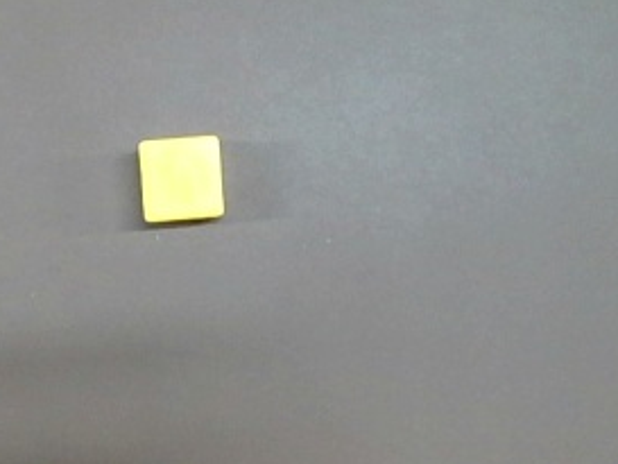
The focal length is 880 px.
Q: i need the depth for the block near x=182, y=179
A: 22 inches.
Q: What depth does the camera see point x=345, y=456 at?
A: 24 inches.
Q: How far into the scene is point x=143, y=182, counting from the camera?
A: 22 inches.
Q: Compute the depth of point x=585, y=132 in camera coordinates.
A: 24 inches.
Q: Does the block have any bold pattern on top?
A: No, its top looks plain, with no bold pattern.
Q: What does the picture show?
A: A single yellow square block sits on a plain grey surface.
